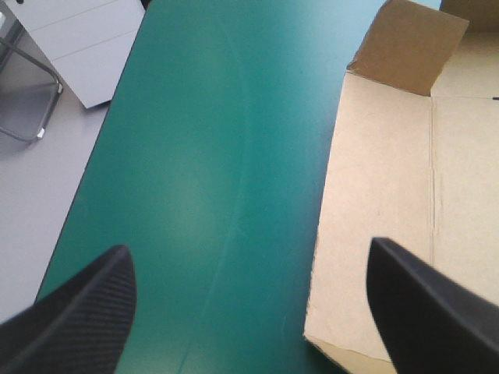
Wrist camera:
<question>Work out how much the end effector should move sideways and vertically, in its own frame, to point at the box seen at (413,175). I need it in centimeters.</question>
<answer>right by 15.9 / down by 6.5</answer>
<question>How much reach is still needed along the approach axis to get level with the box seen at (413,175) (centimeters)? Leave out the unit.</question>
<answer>23.9</answer>
